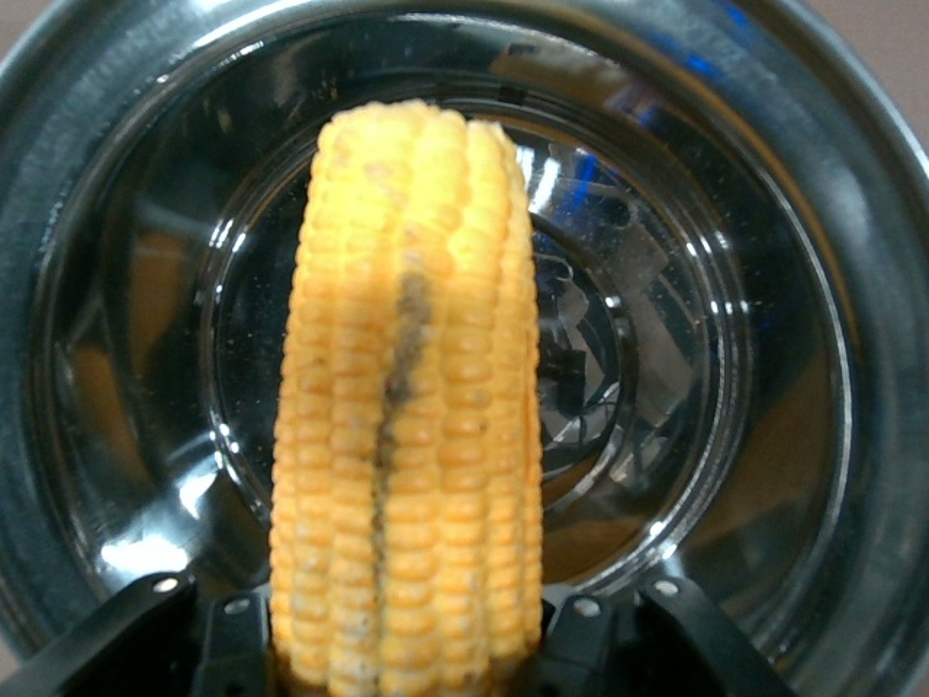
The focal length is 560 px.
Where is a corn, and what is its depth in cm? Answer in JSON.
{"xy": [408, 514], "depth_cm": 8.7}
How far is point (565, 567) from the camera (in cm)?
20.5
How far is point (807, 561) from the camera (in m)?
0.161
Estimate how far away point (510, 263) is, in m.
0.096
